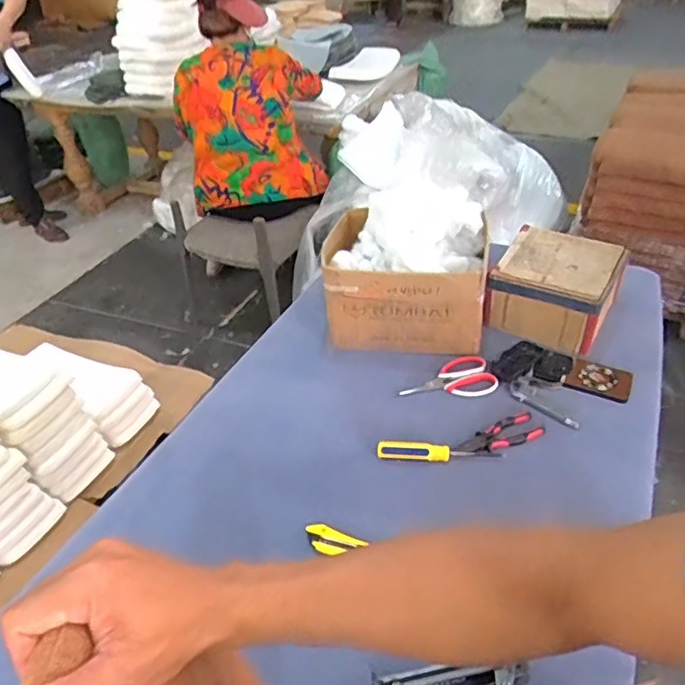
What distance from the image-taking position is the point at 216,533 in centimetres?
87.7

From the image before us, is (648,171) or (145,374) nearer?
(648,171)

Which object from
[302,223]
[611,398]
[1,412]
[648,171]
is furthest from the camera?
[302,223]

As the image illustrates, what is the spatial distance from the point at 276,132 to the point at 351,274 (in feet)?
4.474

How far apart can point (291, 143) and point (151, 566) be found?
2.100 meters

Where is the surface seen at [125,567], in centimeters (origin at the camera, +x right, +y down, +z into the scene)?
(-12.2, 12.6, 32.8)

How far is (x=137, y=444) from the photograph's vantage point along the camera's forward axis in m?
1.904

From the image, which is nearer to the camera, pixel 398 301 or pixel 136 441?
pixel 398 301

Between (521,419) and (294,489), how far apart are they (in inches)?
15.59

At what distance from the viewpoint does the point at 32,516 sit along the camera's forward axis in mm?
1614

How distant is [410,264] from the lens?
112.1cm

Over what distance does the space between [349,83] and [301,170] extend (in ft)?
2.037

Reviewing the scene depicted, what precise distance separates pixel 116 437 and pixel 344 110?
1.639 meters

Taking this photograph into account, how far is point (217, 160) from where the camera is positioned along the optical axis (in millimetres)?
2264

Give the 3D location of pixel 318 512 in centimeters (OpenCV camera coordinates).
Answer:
(-3.6, 25.7, 88.2)

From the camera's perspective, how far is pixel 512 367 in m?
1.102

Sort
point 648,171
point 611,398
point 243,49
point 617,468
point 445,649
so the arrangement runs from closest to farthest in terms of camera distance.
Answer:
point 445,649, point 617,468, point 611,398, point 648,171, point 243,49

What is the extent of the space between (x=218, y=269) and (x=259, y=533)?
217.0cm

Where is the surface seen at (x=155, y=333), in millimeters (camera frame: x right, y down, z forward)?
(-822, -39, 2564)

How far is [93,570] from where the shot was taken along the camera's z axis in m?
0.317

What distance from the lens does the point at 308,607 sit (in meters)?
0.355

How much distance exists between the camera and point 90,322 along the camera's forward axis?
265.6cm
